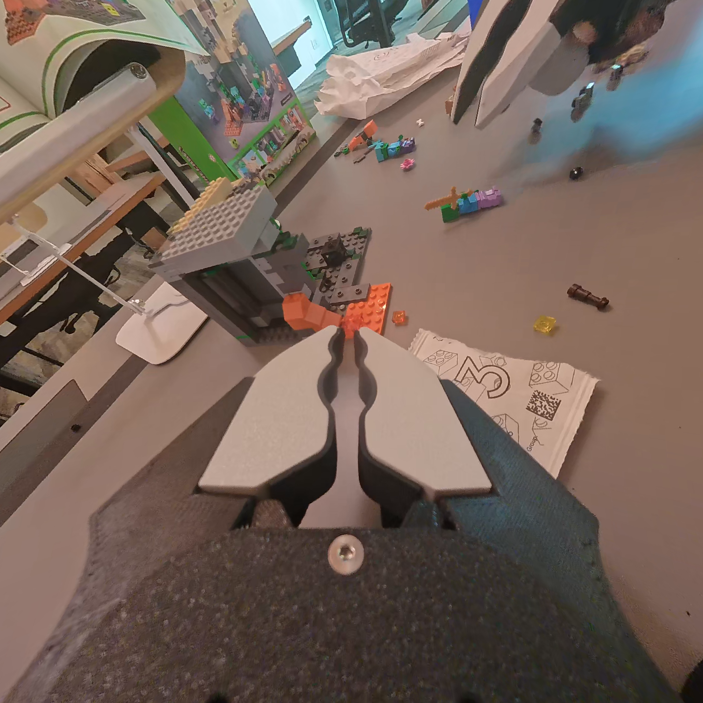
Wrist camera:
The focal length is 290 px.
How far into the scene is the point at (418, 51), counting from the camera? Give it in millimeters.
459 mm

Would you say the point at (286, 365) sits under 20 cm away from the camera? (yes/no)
yes

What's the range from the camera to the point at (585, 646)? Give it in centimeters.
4.0 cm

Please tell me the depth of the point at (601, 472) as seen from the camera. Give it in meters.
0.117 m

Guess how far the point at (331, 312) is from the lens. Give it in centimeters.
21.8 cm

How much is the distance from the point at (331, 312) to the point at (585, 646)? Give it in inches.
7.7 in

